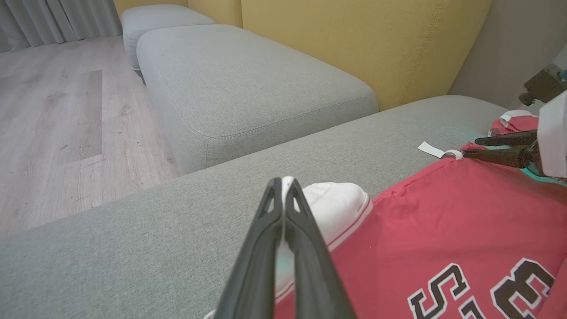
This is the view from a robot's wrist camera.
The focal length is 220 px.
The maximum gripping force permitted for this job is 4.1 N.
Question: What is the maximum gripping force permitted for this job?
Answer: 4.1 N

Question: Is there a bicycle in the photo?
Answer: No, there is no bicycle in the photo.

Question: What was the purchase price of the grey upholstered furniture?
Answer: The purchase price cannot be determined from the photo.

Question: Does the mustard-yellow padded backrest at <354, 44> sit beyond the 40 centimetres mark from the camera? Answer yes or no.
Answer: yes

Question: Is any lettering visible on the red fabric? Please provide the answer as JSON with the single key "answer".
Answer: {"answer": "yes"}

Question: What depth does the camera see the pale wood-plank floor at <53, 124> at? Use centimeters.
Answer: 103.3

